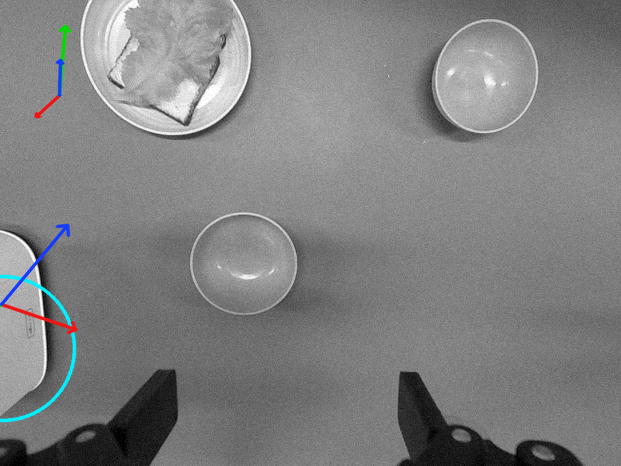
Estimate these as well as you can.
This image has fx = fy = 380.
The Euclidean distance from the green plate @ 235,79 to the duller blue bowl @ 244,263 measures 243 millimeters.
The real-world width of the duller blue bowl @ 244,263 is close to 134 millimeters.
